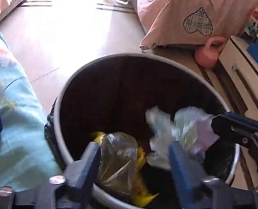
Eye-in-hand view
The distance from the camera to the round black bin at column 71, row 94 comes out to 18.8 cm.
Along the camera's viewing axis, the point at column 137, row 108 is 29.8 cm out.
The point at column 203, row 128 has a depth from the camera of 16.9 cm.
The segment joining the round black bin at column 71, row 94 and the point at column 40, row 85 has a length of 77.5 cm.
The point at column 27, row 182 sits 13.2 cm from the camera.
